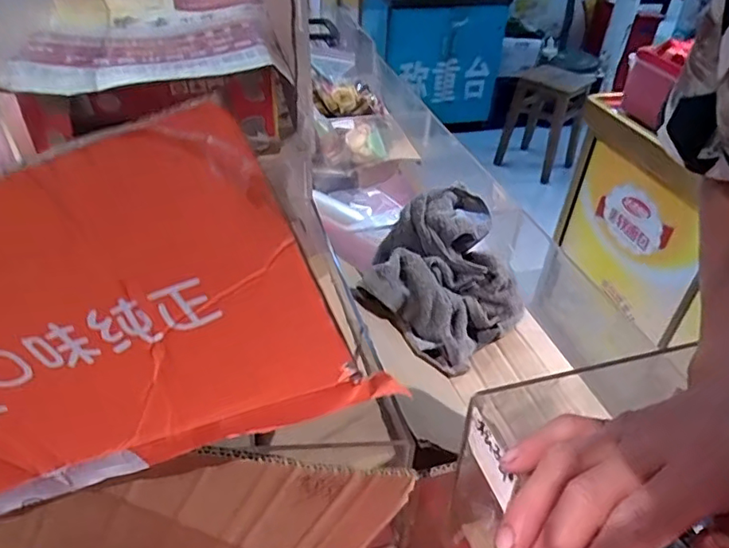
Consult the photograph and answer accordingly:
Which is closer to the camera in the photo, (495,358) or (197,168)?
(197,168)

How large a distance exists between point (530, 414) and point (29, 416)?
1.473 ft

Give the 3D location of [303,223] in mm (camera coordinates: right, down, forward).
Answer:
(-66, -55, 596)

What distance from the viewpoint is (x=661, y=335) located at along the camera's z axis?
4.220ft

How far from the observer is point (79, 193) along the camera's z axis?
16.0cm

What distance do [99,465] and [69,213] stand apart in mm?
137

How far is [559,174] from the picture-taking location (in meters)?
2.631

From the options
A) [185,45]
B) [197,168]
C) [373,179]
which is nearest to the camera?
[197,168]

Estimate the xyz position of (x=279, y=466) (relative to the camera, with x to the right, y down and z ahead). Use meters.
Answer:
(-0.046, 0.104, 0.294)

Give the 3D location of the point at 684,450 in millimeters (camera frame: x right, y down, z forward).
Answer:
(138, 76, 236)

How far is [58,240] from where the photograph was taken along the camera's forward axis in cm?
17.1

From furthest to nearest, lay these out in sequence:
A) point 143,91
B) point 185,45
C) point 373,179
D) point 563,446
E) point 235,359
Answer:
point 373,179, point 185,45, point 143,91, point 563,446, point 235,359

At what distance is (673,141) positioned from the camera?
0.381 m

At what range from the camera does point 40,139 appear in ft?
1.523

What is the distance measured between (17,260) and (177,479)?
0.150 meters

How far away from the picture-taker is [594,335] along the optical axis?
147.7 centimetres

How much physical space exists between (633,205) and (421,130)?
0.741 m

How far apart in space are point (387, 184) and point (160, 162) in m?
0.798

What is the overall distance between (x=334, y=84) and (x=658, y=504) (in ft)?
2.909

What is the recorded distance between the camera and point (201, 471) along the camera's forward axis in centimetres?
27.8

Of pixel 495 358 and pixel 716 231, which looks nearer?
pixel 716 231

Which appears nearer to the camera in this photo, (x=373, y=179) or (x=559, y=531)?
(x=559, y=531)

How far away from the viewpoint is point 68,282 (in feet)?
0.596
